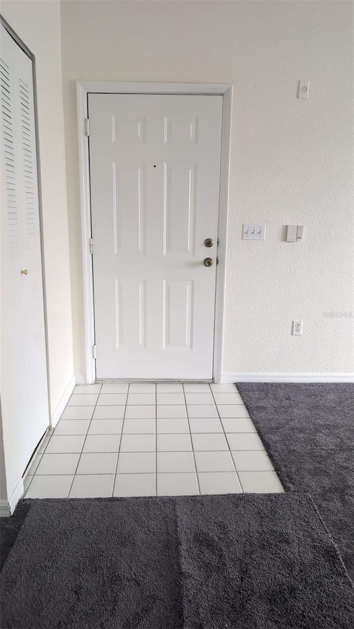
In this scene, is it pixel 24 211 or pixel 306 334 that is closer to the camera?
pixel 24 211

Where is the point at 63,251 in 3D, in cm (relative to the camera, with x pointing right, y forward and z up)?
(-74, 294, 42)

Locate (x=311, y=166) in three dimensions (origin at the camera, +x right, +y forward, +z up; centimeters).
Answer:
(91, 303, 100)

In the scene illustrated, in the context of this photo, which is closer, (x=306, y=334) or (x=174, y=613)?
(x=174, y=613)

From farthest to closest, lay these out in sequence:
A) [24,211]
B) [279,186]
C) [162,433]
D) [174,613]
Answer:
[279,186] > [162,433] > [24,211] > [174,613]

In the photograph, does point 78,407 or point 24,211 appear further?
point 78,407

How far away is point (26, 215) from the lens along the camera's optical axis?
2.14 m

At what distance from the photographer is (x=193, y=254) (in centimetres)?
310

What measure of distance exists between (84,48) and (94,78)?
0.61 ft

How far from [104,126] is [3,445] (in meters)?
2.10

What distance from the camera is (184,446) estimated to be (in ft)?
8.04

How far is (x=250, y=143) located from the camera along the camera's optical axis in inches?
117

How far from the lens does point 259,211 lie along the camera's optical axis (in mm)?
3066

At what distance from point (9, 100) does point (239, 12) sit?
1747mm

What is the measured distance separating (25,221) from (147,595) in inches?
64.1

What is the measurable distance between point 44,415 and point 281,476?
4.26 ft

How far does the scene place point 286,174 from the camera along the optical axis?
119 inches

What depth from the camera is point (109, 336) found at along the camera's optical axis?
322 centimetres

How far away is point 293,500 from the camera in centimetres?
200

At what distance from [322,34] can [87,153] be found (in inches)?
66.5

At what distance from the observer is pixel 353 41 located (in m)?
2.88

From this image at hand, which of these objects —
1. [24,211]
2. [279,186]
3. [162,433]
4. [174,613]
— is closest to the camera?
[174,613]

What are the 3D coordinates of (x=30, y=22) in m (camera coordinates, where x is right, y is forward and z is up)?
(-0.71, 2.18, 1.42)
